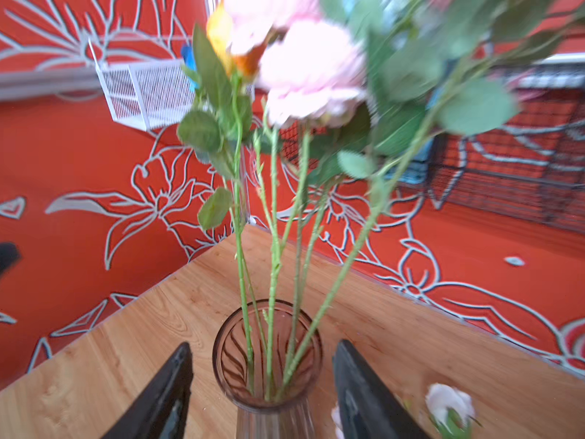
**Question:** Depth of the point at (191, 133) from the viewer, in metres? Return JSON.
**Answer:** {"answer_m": 0.173}

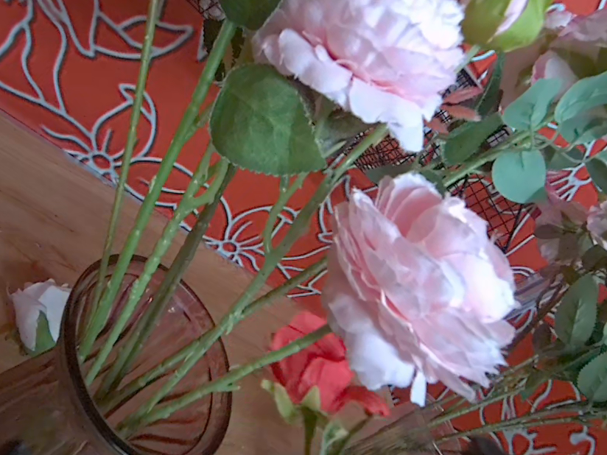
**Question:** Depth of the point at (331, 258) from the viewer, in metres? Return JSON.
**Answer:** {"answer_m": 0.187}

